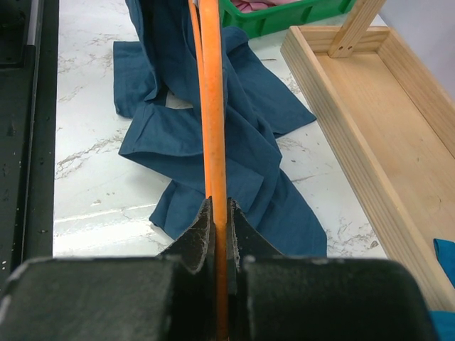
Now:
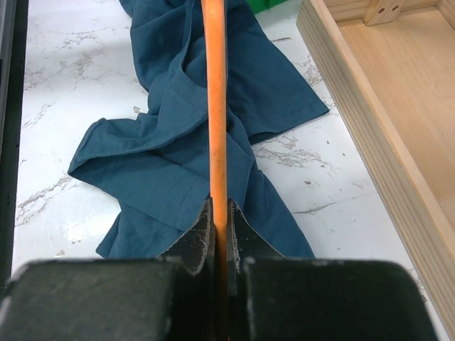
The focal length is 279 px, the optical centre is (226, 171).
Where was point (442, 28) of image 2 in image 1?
[380, 66]
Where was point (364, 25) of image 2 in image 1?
[328, 57]
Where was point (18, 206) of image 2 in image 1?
[57, 163]
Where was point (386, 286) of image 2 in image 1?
on the gripper
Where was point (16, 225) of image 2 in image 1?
[56, 178]
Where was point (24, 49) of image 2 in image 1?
[56, 41]
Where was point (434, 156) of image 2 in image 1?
[379, 149]
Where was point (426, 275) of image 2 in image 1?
[378, 225]
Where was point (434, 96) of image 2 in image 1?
[377, 110]
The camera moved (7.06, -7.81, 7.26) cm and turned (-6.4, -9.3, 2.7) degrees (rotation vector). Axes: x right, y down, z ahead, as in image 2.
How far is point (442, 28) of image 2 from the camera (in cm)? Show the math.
Match in image 1: (380, 66)
Lens distortion: small
With the camera's turn undone = (380, 66) rotated by (6.4, 9.3, -2.7) degrees = (450, 4)
Disparity in y = 4 - 28 = -24 px
Pixels from centre = 4 - 171 = -167 px
Depth = (focal length * move down - pixels from centre * move ahead) / disparity = (279 * (-7.81) - (-167) * 7.26) / (-24) = (-2178.99 - (-1212.42)) / (-24) = -966.57 / (-24) = 40.3 cm
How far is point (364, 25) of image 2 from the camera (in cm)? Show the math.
Match in image 1: (328, 57)
Lens distortion: small
With the camera's turn undone = (328, 57) rotated by (6.4, 9.3, -2.7) degrees = (384, 1)
Disparity in y = 1 - 25 = -24 px
Pixels from centre = 1 - 171 = -170 px
Depth = (focal length * move down - pixels from centre * move ahead) / disparity = (279 * (-7.81) - (-170) * 7.26) / (-24) = (-2178.99 - (-1234.2)) / (-24) = -944.79 / (-24) = 39.4 cm
